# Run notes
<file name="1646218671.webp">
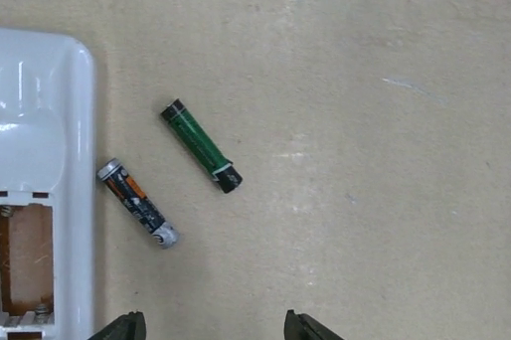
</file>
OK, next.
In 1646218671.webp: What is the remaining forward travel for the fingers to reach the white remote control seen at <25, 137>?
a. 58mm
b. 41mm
b. 41mm
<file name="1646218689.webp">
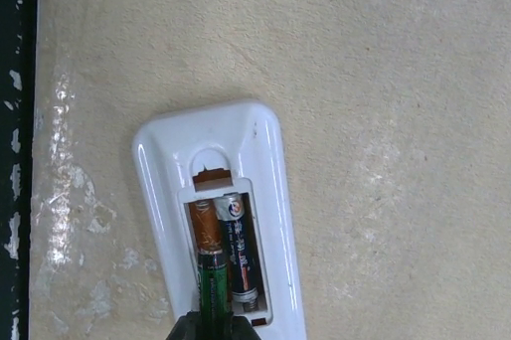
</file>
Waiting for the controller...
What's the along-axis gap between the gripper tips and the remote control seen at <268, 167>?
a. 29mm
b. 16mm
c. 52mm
a. 29mm
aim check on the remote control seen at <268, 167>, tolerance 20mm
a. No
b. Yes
a. No
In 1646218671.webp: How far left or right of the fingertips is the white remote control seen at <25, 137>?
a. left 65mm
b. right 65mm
a. left 65mm
